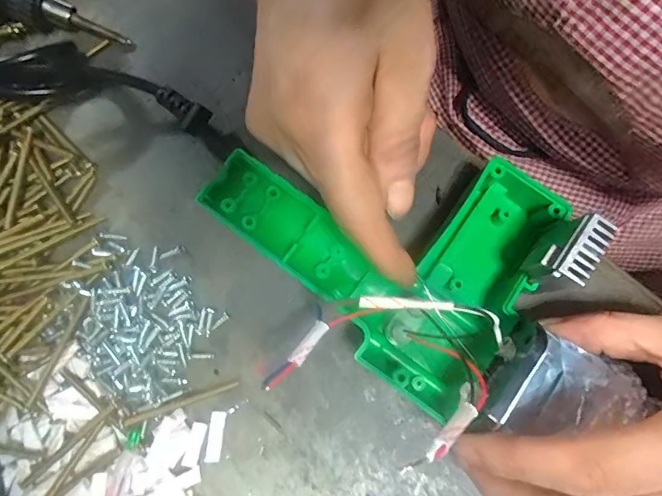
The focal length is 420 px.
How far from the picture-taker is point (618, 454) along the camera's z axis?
13.6cm

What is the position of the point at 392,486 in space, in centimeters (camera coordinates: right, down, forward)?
(2.9, 11.1, 19.6)

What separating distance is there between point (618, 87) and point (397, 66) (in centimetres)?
12.6

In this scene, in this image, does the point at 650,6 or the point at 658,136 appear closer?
the point at 650,6

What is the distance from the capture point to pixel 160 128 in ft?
0.796

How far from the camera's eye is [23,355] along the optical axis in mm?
206

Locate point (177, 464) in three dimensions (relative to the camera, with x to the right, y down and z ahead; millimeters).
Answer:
(-72, 102, 199)

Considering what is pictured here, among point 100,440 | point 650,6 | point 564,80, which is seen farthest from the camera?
point 564,80

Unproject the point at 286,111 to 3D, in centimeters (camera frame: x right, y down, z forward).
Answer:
(-1.4, -4.3, 13.1)

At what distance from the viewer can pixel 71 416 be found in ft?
0.661

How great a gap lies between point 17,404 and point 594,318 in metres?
0.266

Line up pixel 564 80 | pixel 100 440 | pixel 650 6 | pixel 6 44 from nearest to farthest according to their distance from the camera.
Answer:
1. pixel 650 6
2. pixel 100 440
3. pixel 564 80
4. pixel 6 44

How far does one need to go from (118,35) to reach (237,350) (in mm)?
200

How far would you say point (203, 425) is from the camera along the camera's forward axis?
204 millimetres

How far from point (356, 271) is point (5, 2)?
24.1 cm

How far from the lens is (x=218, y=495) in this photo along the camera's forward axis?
0.198 metres

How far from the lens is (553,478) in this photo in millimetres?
141

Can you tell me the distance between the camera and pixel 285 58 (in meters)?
0.136

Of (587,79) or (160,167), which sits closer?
(587,79)

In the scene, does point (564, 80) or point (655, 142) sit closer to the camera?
point (655, 142)

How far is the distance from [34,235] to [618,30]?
29.1 cm

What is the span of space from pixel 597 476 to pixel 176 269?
19.8 cm

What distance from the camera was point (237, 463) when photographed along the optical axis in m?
0.201
